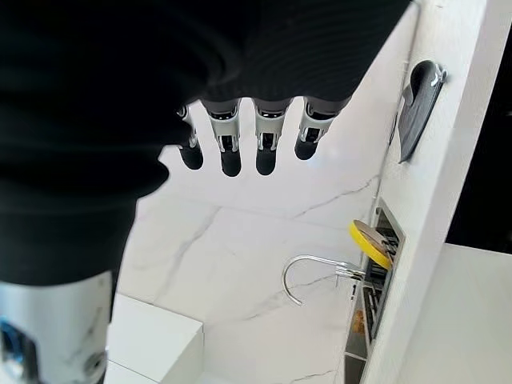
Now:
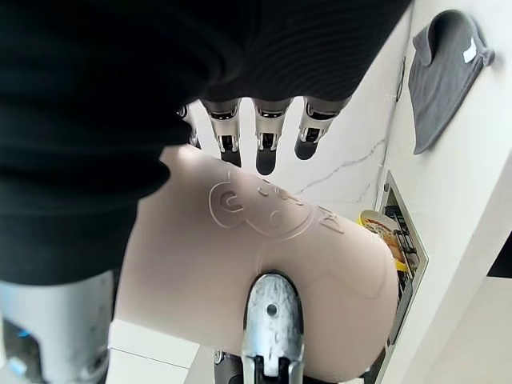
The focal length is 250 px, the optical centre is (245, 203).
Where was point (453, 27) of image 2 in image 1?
[426, 71]
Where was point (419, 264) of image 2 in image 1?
[397, 245]
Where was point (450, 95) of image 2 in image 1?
[423, 113]
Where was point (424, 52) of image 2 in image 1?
[409, 97]
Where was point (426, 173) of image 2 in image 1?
[406, 178]
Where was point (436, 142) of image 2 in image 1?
[414, 151]
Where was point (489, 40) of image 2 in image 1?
[445, 69]
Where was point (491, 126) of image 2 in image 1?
[445, 116]
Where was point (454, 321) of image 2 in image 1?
[423, 280]
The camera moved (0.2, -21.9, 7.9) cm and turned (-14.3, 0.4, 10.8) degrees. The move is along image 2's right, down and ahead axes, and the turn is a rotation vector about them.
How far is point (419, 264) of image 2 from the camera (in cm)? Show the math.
Same point in image 1: (397, 245)
Lens distortion: small
Without the rotation = (397, 245) rotated by (14.3, -0.4, -10.8) degrees = (394, 153)
Shift in y = 153 - 264 = -111 px
Pixels from centre = 153 - 203 = -50 px
Depth = (focal length * move down - pixels from centre * move ahead) / shift = (250 * (-21.9) - (-50) * 7.9) / (-111) = (-5475 - (-395)) / (-111) = -5080 / (-111) = 45.8 cm
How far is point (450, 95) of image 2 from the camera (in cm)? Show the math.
Same point in image 1: (423, 113)
Lens distortion: small
Without the rotation = (423, 113) rotated by (14.3, -0.4, -10.8) degrees = (418, -4)
Shift in y = -4 - 95 = -99 px
Pixels from centre = -4 - 203 = -207 px
Depth = (focal length * move down - pixels from centre * move ahead) / shift = (250 * (-21.9) - (-207) * 7.9) / (-99) = (-5475 - (-1635.3)) / (-99) = -3839.7 / (-99) = 38.8 cm
